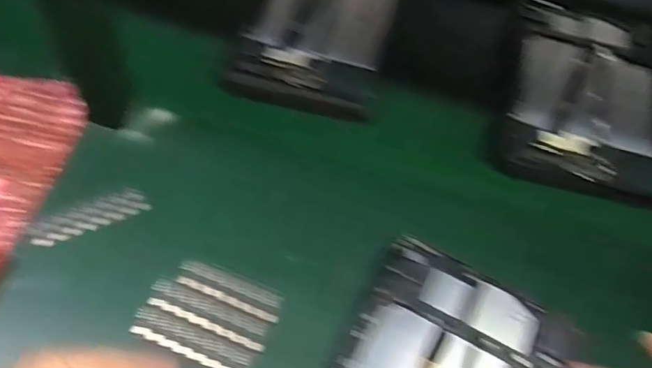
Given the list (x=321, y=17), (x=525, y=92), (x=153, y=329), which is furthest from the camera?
(x=321, y=17)

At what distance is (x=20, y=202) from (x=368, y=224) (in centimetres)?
32.5

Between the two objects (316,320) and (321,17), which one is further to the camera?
(321,17)

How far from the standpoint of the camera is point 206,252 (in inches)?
23.84

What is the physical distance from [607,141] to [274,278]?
13.77 inches

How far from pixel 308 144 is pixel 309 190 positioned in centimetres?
5.3

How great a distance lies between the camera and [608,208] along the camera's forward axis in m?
0.53

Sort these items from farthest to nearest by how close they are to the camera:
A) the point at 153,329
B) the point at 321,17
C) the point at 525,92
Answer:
the point at 321,17 → the point at 525,92 → the point at 153,329

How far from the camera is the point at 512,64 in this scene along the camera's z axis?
1.838 feet

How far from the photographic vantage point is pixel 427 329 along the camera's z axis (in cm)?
39.8

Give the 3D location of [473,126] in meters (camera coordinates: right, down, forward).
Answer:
(0.145, -0.056, 0.540)

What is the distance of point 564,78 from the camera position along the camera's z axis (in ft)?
1.80

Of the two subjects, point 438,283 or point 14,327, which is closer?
point 438,283

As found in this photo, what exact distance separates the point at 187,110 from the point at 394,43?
0.25 metres

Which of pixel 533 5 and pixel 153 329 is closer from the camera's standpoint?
pixel 153 329

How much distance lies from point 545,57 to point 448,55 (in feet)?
0.32

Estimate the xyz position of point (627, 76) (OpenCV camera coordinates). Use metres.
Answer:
(0.302, -0.108, 0.558)

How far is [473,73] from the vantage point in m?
0.57

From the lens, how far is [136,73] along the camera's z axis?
631 millimetres

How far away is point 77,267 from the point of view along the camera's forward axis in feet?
1.91

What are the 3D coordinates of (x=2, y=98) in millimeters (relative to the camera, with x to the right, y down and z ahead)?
(-311, -82, 502)

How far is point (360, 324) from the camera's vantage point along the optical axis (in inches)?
15.79

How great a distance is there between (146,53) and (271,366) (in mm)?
387
